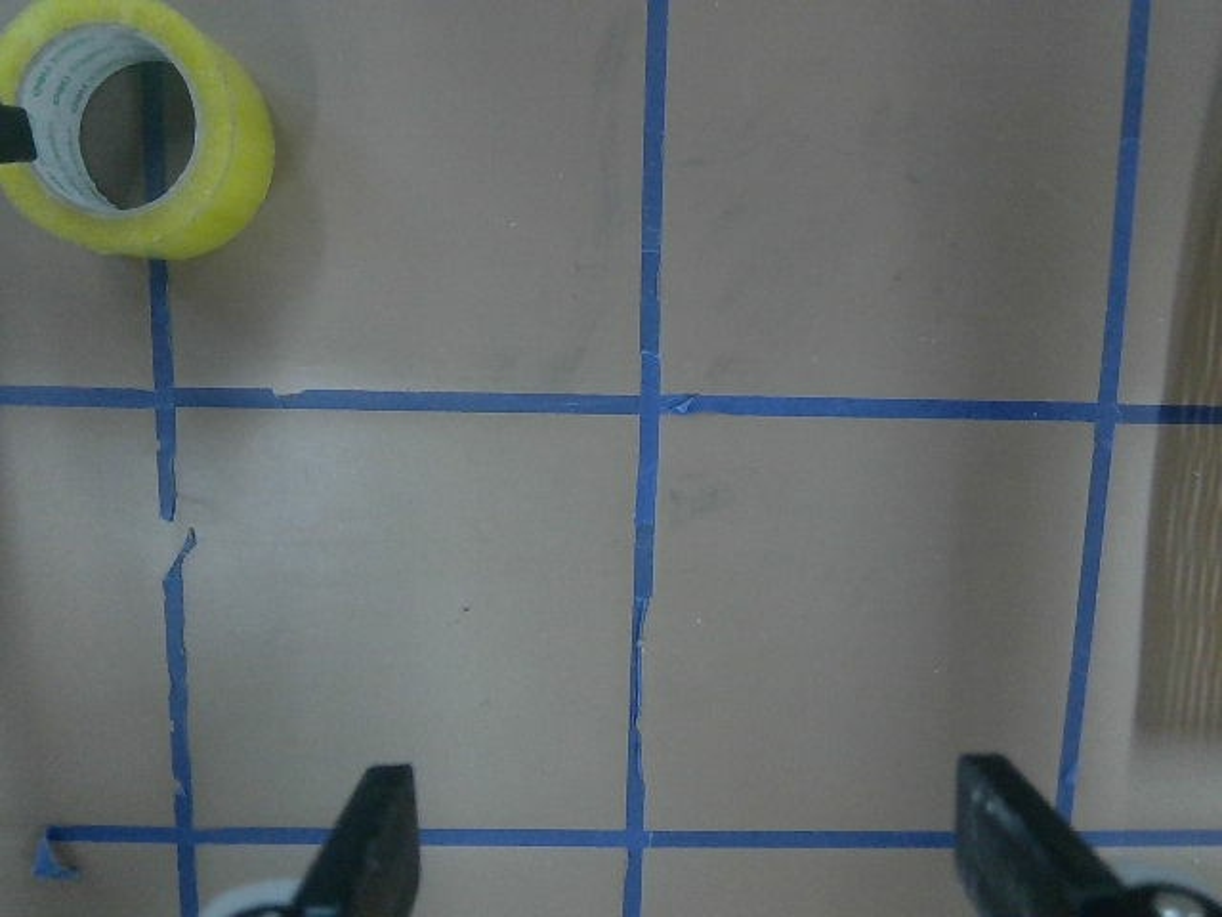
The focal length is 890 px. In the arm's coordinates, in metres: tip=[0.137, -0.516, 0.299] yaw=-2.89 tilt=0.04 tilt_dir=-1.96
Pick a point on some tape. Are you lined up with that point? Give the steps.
Tape: at (65, 46)
Spot straight below the gripper: (625, 523)
Gap right in the image ≈ -0.244 m
Gap up in the image ≈ 0.227 m
Image right, in the arm's axes = (cos(yaw), sin(yaw)) = (cos(-2.89), sin(-2.89)) = (-0.969, -0.249)
Image up, in the arm's axes = (-sin(yaw), cos(yaw)) = (0.249, -0.969)
Move = gap right × image right + gap up × image up = -0.244 × (-0.969, -0.249) + 0.227 × (0.249, -0.969) = (0.293, -0.159) m
Target = tip + move = (0.137, -0.516) + (0.293, -0.159) = (0.430, -0.675) m
Distance to move = √(0.293² + (-0.159)²) = 0.333 m
Lined up (within 0.02 m)? 0.333 ≥ 0.02, so no
